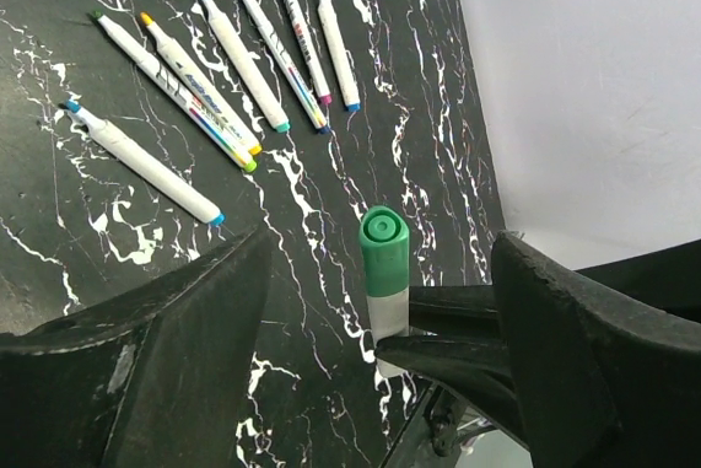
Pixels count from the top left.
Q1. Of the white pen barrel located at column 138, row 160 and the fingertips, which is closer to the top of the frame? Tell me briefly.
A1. The white pen barrel located at column 138, row 160 is nearer the top of the frame than the fingertips.

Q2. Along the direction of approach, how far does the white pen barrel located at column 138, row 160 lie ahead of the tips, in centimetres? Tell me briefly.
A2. Around 9.6 cm forward.

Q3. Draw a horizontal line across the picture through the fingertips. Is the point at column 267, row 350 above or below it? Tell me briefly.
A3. The point at column 267, row 350 appears below the fingertips in the picture.

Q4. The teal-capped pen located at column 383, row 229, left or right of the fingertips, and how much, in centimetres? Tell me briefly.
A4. 0.2 cm right, approximately.

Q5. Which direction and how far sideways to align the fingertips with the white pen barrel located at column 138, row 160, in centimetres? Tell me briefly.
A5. Just about 13.6 cm left.

